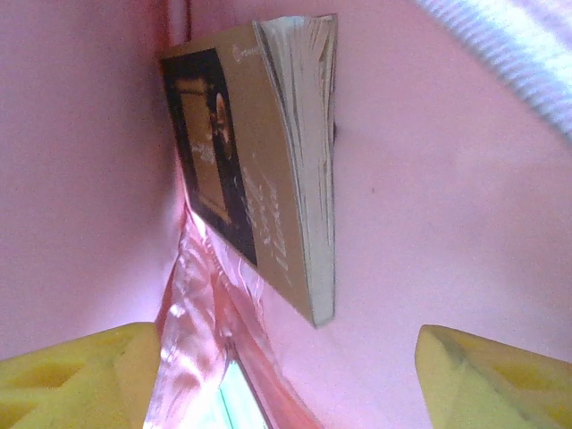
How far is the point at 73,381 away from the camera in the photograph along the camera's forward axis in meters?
0.063

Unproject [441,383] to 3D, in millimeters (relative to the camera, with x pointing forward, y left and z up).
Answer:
(81, -36, -39)

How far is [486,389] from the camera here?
0.207ft

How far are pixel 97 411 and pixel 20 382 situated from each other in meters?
0.015

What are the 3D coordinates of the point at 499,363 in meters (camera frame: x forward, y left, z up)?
(0.071, -0.044, -0.030)

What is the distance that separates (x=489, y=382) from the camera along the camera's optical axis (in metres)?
0.063

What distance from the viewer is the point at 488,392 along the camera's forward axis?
0.062 meters

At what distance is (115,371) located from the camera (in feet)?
0.233

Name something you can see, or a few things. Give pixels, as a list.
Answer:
- thick paperback (259,170)

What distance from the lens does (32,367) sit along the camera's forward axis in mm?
69

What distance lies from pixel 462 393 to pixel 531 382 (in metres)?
0.014

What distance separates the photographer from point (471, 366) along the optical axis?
69mm

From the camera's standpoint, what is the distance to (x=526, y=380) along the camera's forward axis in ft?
0.234
